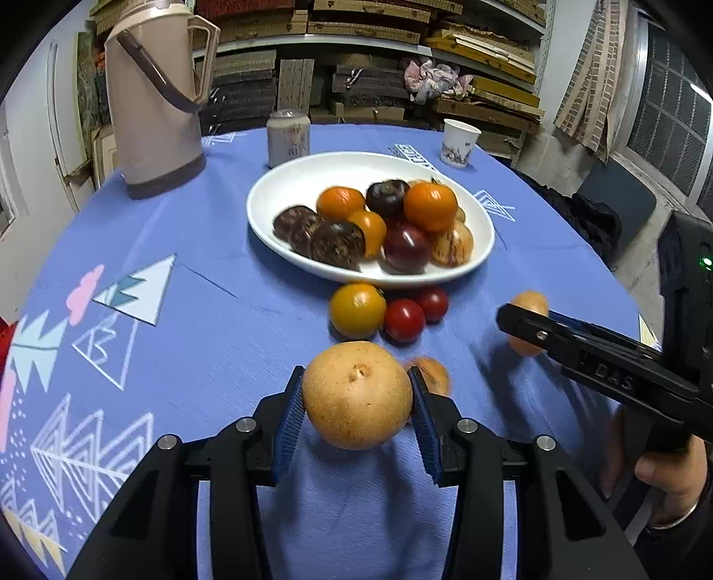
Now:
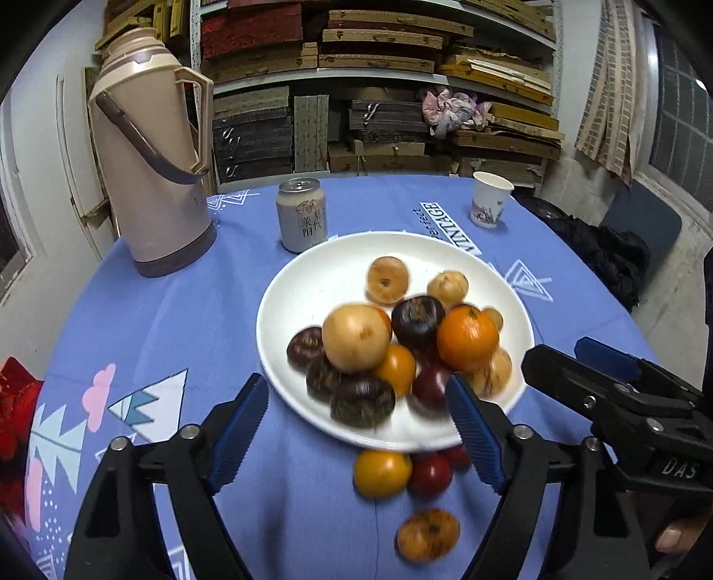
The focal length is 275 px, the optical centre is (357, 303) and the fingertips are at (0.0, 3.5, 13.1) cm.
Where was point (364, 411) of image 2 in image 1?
[338, 248]
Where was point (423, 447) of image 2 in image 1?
[395, 280]
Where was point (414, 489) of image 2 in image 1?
[388, 329]
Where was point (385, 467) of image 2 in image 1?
[359, 294]
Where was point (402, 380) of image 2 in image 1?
[373, 233]
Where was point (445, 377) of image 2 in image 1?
[412, 232]
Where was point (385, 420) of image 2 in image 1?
[359, 262]
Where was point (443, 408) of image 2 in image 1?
[411, 262]
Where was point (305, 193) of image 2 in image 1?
[294, 118]
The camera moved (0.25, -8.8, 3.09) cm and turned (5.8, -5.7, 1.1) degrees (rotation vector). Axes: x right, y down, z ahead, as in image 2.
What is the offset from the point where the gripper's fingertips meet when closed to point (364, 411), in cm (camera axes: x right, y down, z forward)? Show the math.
Match in image 1: (338, 248)
Lens distortion: small
With the camera's turn undone = (338, 248) rotated by (-5.8, 5.7, -1.1) degrees = (365, 277)
Disparity in y = 277 - 411 = -134 px
Pixels from centre = 277 - 303 = -26 px
Depth = (focal length × move down - pixels from centre × move ahead) / disparity = (275 × (-8.8) - (-26) × 3.09) / (-134) = (-2420 - (-80.34)) / (-134) = -2339.66 / (-134) = 17.5 cm
Right of the camera ≈ 0.4 cm
Down from the camera ≈ 7.2 cm
Offset = (right, down, depth) - fingertips = (0.4, 7.2, 17.5) - (0.0, 3.5, 13.1) = (0.4, 3.7, 4.4) cm
Between the fingers? no
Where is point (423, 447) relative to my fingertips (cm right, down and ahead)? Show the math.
Match in image 1: (395, 280)
Lens distortion: too large to triangulate
Depth by eye ≈ 15.1 cm
Right of the camera ≈ 4.1 cm
Down from the camera ≈ 9.0 cm
Offset = (right, down, depth) - fingertips = (4.1, 9.0, 15.1) - (0.0, 3.5, 13.1) = (4.1, 5.5, 2.0) cm
Between the fingers? no
